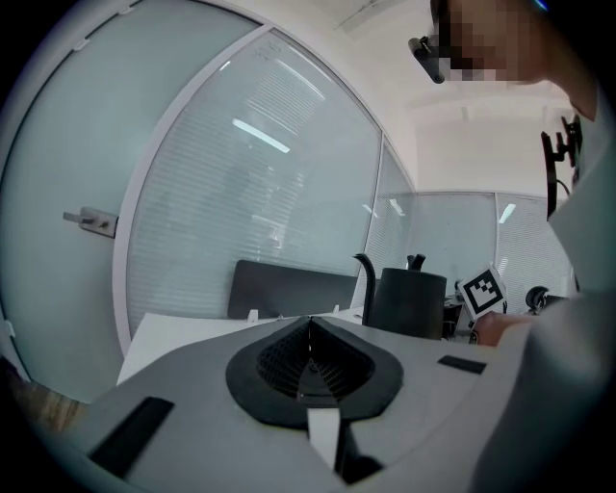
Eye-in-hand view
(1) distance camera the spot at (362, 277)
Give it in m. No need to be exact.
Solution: 1.09m.
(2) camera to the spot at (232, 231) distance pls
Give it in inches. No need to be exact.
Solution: 20in.
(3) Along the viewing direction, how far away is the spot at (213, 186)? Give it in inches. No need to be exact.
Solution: 17in.
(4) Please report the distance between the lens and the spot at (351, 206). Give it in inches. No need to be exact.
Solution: 36in.
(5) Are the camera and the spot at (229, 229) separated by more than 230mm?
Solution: Yep.
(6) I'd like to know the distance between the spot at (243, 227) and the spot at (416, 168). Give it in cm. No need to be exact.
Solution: 265cm.
